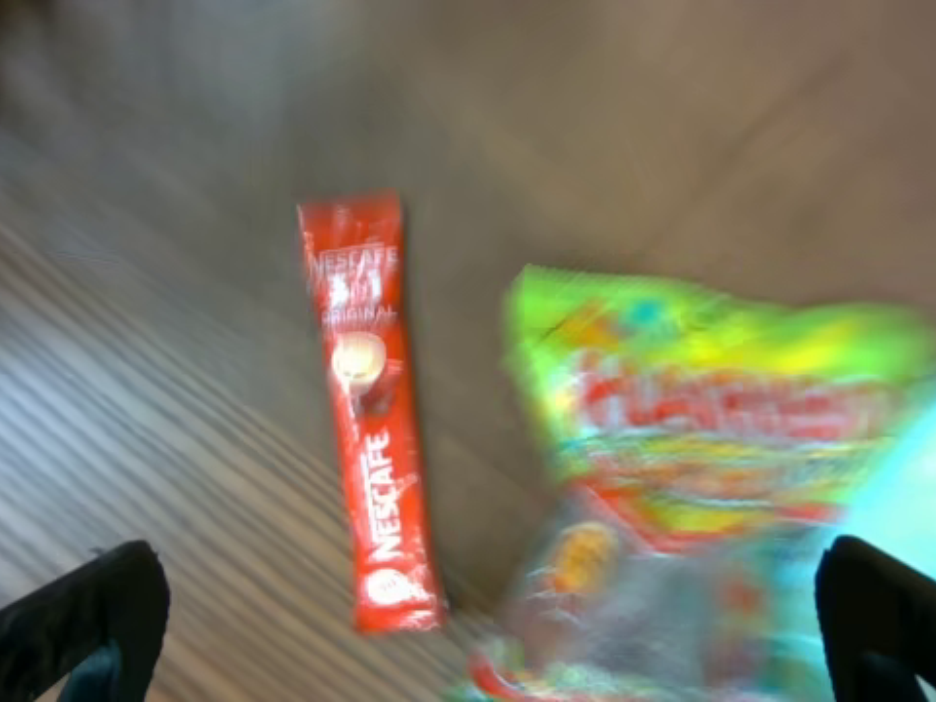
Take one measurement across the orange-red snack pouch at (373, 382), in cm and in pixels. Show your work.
True size ~ 15.6 cm
Edge pixels: (348, 199), (407, 628)
Size in the image = sqrt((407 - 348)**2 + (628 - 199)**2) = 433 px
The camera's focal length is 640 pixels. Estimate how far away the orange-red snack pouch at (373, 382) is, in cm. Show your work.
Distance = focal length * true size / size in the image = 640 * 15.6 / 433 = 23.1 cm
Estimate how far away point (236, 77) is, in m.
0.213
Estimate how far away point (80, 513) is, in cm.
23.4
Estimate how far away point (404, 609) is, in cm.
23.2
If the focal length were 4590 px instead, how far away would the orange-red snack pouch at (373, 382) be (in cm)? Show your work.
Distance = focal length * true size / size in the image = 4590 * 15.6 / 433 = 165.4 cm
